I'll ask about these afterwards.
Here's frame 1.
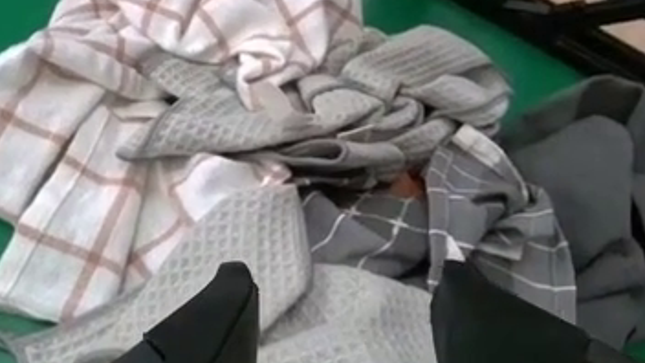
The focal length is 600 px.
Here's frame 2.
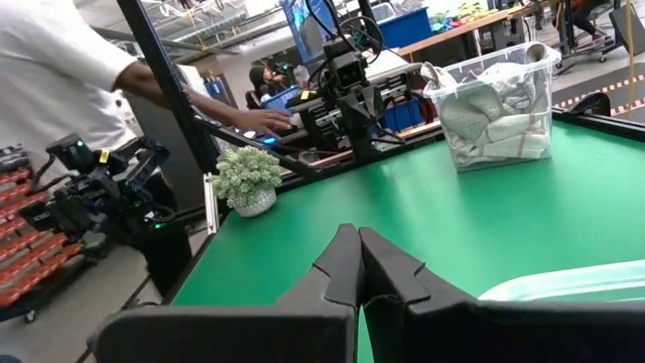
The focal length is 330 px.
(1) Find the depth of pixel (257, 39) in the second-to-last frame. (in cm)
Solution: 44.2
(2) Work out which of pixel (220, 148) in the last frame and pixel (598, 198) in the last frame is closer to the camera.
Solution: pixel (598, 198) in the last frame
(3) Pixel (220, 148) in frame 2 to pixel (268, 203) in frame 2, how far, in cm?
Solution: 20.0
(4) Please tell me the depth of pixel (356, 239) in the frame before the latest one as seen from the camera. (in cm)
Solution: 35.0
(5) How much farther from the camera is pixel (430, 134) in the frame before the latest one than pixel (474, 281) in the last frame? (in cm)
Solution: 8.8
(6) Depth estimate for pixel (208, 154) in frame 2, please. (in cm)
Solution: 76.9
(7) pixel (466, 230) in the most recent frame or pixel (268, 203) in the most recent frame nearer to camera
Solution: pixel (466, 230) in the most recent frame
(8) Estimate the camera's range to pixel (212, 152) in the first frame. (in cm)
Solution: 35.8
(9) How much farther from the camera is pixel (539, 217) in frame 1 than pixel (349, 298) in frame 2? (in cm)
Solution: 33.4
